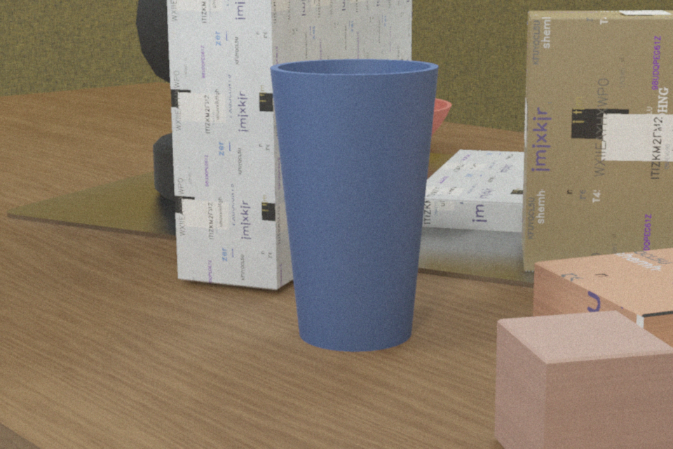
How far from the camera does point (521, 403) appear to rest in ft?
1.184

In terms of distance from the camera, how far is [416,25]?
347.6cm

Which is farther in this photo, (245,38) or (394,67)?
(245,38)

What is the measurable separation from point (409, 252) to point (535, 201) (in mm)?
120

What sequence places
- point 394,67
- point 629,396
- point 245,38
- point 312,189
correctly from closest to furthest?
point 629,396 < point 312,189 < point 394,67 < point 245,38

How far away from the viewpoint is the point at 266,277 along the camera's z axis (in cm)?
55.1

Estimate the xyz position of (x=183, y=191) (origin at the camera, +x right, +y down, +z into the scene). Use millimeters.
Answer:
(-72, -16, 558)

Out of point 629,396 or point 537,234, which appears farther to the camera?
point 537,234

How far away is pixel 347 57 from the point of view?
609mm

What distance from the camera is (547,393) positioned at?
34.2cm

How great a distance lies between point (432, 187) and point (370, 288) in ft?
0.802

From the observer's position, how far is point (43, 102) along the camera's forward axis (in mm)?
1278

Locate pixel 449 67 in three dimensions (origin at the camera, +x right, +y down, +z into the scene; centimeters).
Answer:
(33.9, -46.9, 354.4)

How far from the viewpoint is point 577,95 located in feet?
1.825

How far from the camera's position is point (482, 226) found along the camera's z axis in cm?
66.5

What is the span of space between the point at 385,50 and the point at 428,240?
110mm

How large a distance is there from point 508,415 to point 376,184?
11.7cm

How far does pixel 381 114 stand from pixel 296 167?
4.0 cm

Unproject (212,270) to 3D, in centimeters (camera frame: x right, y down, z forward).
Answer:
(-5.9, 2.2, 56.1)

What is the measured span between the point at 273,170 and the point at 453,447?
195 mm

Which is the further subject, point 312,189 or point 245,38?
point 245,38

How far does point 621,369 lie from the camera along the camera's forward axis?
0.345 metres

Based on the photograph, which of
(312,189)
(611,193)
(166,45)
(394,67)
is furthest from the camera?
(166,45)
